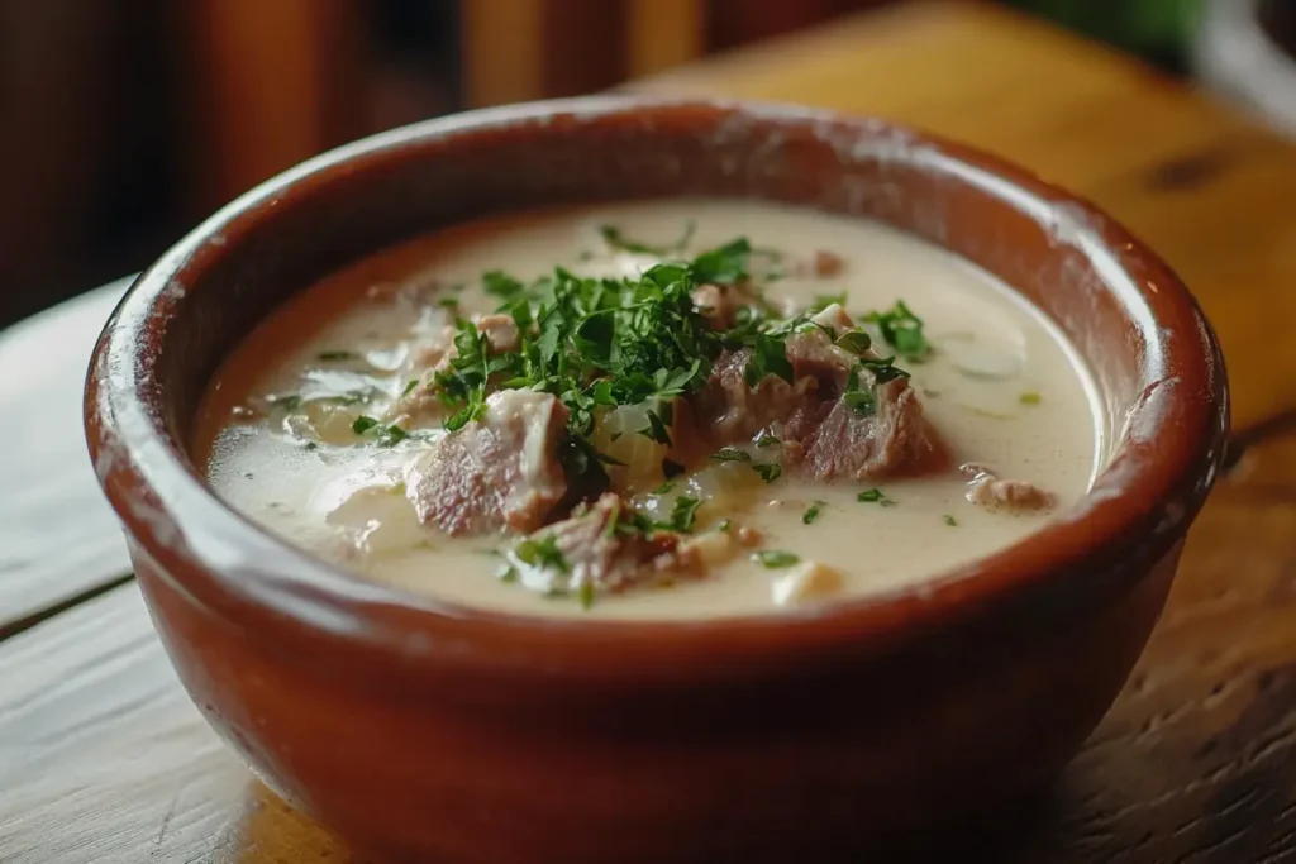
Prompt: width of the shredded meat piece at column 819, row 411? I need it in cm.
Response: 2.5 centimetres

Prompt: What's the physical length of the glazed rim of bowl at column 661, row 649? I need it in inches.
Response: 5.9 inches

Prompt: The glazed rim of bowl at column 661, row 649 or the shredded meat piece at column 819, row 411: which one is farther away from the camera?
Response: the shredded meat piece

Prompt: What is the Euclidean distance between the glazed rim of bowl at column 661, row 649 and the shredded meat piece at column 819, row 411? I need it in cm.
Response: 8.7 centimetres

